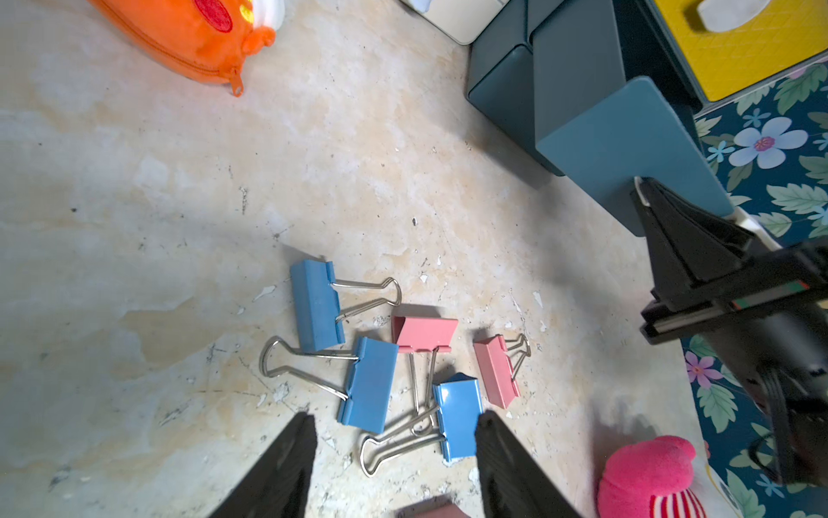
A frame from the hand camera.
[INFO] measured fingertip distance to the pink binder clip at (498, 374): 17 cm
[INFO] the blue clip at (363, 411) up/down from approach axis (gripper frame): 7 cm down
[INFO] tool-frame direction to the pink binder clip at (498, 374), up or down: down
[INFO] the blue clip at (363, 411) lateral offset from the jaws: 2 cm to the left
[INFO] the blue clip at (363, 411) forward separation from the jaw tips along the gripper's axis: 6 cm
